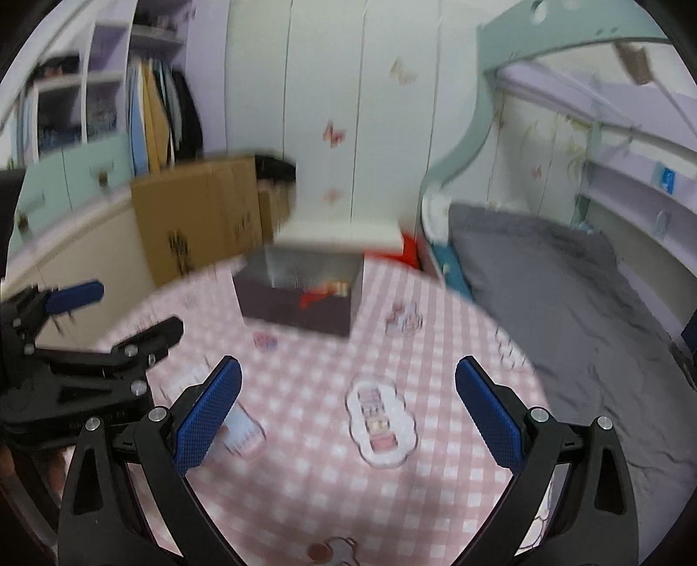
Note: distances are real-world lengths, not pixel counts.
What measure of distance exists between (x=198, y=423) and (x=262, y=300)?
0.773ft

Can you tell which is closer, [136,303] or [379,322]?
[379,322]

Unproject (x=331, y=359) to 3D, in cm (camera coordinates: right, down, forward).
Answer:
(-1.7, 8.2, 28.1)

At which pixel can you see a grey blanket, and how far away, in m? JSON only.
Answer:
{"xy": [544, 278], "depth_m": 0.797}

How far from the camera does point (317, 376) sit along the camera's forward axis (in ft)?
0.855

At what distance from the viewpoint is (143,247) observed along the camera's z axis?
2.890 feet

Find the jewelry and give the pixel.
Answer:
(327, 289)

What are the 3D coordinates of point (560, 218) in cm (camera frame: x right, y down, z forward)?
(140.8, -42.5, 132.9)

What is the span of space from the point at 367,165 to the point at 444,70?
70.3 centimetres

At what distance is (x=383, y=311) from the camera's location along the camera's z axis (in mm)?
352

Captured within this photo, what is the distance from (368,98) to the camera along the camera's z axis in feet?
3.723

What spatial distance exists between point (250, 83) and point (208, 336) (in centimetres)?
143.5

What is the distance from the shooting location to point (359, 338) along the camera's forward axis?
0.310m

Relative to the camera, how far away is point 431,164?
4.281 ft

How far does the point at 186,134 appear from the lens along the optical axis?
1.034 m

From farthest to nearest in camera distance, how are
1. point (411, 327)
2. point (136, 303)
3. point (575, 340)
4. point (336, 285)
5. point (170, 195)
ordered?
point (136, 303) → point (170, 195) → point (575, 340) → point (336, 285) → point (411, 327)

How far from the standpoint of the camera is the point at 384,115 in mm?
1182

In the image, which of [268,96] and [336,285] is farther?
[268,96]

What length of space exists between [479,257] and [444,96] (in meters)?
0.887
